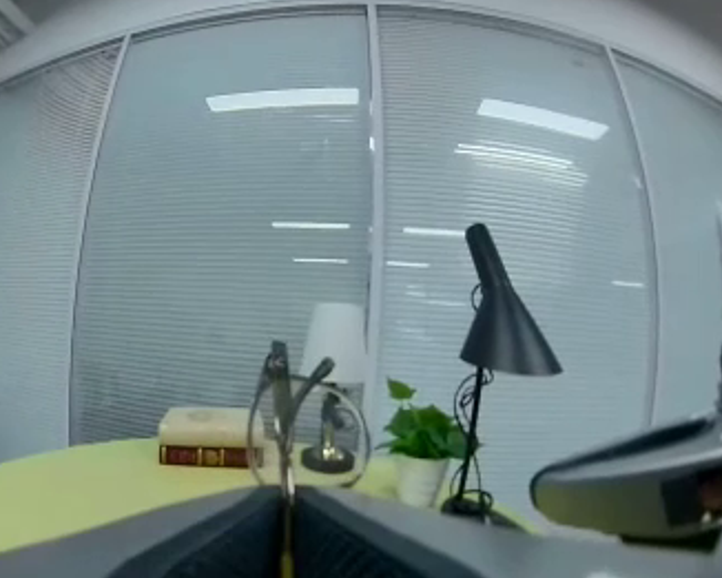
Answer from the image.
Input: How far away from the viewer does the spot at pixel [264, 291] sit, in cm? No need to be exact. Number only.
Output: 102
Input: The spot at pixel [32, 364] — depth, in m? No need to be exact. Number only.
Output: 0.89
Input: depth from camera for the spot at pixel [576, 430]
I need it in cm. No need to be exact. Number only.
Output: 104
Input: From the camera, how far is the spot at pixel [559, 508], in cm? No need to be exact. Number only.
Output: 13
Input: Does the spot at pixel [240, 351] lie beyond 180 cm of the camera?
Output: nope
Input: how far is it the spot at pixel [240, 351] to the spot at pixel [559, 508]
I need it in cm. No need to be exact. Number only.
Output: 98
